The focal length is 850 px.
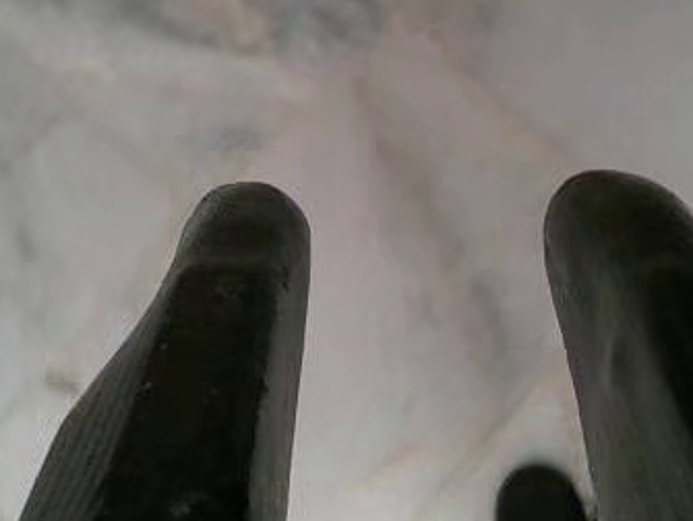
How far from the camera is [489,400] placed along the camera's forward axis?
68.3 centimetres

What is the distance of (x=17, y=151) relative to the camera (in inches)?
30.70

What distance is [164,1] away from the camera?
0.777m

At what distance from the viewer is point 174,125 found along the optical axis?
0.753 metres

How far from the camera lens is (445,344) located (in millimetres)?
693

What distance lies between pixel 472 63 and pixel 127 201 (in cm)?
32.8

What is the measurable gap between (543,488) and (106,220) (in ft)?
1.411

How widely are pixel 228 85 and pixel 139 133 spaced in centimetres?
9.1

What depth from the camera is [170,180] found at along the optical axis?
74.6 centimetres

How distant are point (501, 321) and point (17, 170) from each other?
45.6 cm

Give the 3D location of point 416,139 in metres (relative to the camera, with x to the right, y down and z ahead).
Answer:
(0.061, -0.104, 0.715)

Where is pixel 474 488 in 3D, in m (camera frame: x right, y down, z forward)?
(0.102, 0.179, 0.677)

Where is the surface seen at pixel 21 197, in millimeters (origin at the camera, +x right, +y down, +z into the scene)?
(-294, -58, 771)

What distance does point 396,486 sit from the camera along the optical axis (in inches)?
27.01

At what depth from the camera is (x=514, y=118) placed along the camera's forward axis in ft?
2.313

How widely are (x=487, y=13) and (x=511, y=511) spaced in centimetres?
41.3

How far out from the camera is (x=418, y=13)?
73.0cm

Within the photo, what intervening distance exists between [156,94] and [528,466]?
0.453 m
